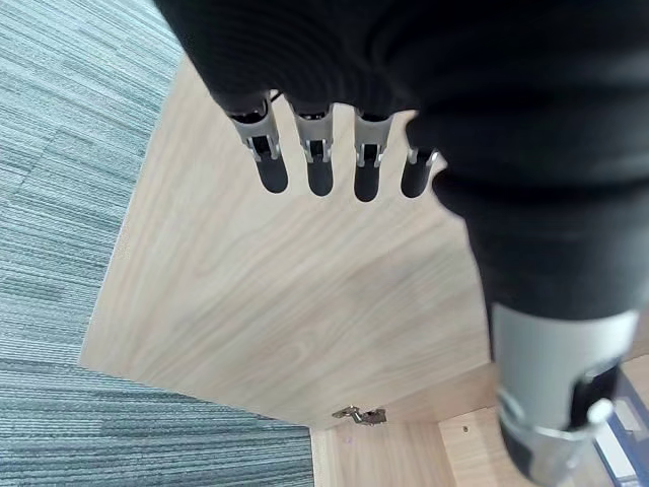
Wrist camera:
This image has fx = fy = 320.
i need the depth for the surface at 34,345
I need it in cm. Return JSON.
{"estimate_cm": 44.2}

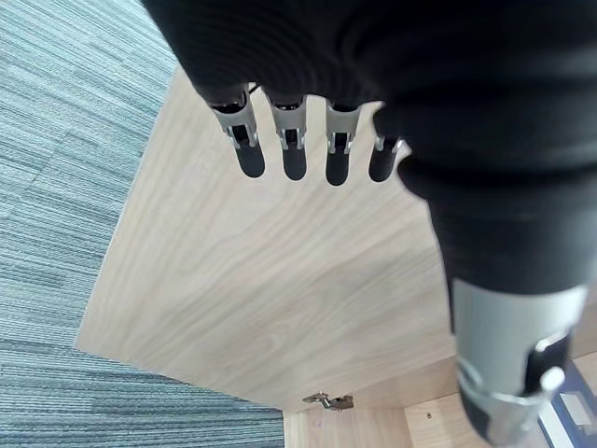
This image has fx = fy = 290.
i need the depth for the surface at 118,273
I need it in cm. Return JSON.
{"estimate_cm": 30.8}

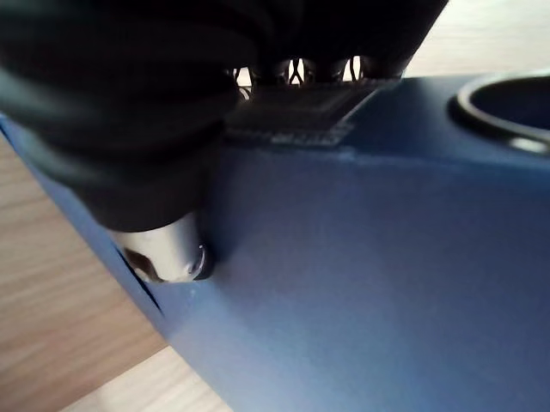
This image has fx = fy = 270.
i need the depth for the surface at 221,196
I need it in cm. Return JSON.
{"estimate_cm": 7.9}

